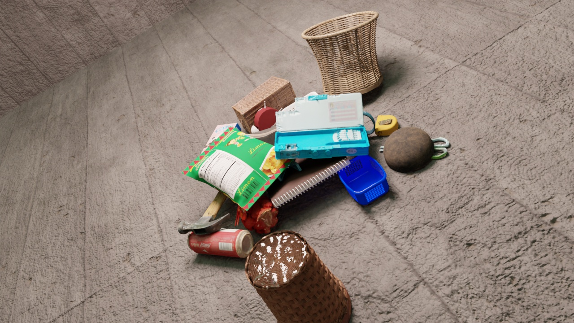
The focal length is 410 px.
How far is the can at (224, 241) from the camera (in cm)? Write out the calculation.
Edges: (187, 240), (253, 244)
Real size across the view: about 16.5 cm
Apparent size = sqrt((253 - 187)^2 + (244 - 240)^2) = 66 px
Depth = focal length * real size / apparent size = 410 * 16.5 / 66 = 102.5 cm
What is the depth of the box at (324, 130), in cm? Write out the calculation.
Edges: (276, 127), (374, 124)
Real size across the view: about 24.8 cm
Apparent size = sqrt((374 - 276)^2 + (127 - 124)^2) = 98 px
Depth = focal length * real size / apparent size = 410 * 24.8 / 98 = 103.8 cm
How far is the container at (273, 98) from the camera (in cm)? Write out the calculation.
Edges: (239, 120), (290, 83)
Real size across the view: about 20.7 cm
Apparent size = sqrt((290 - 239)^2 + (120 - 83)^2) = 63 px
Depth = focal length * real size / apparent size = 410 * 20.7 / 63 = 134.7 cm
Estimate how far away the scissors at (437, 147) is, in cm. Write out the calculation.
Edges: (380, 152), (449, 142)
Real size across the view: about 17.5 cm
Apparent size = sqrt((449 - 380)^2 + (152 - 142)^2) = 70 px
Depth = focal length * real size / apparent size = 410 * 17.5 / 70 = 102.5 cm
